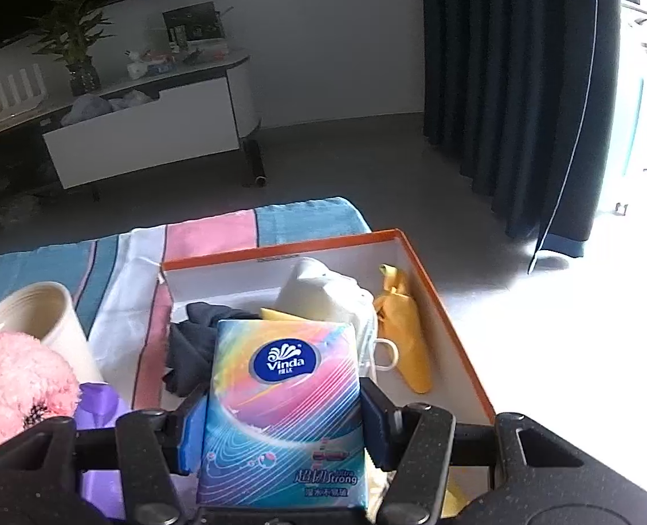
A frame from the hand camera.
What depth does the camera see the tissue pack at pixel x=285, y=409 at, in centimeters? Around 11.6 cm.
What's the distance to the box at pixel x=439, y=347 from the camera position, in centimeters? Around 30.3 cm.
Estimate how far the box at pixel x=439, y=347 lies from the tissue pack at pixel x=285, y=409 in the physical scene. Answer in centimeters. Around 21.2 cm.
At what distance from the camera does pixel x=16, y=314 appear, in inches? Around 10.7 in.
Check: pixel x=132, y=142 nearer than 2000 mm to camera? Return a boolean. True
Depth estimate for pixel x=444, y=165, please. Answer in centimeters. Around 142.9 cm.
